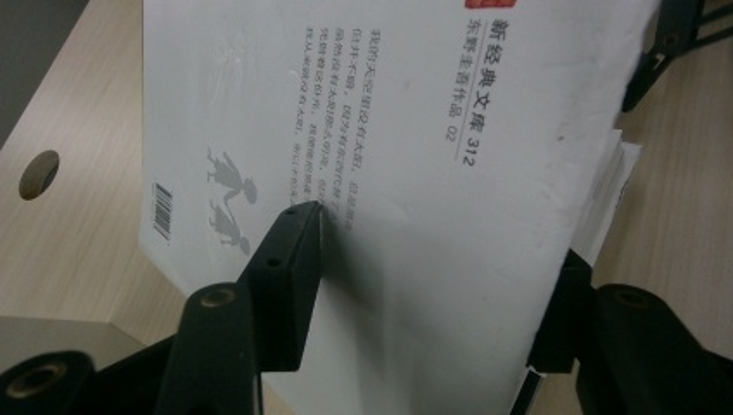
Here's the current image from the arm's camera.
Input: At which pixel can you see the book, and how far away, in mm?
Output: x=415, y=173, 85 mm
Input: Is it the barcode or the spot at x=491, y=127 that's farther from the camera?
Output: the barcode
